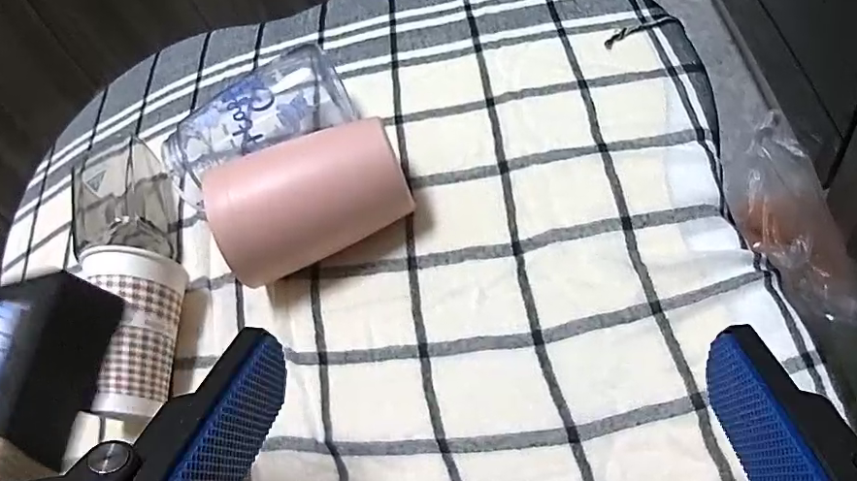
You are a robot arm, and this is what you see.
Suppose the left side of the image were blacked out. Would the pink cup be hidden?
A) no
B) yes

B)

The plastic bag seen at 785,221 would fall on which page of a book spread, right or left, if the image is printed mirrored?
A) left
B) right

A)

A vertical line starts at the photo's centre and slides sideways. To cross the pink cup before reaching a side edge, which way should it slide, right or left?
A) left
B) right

A)

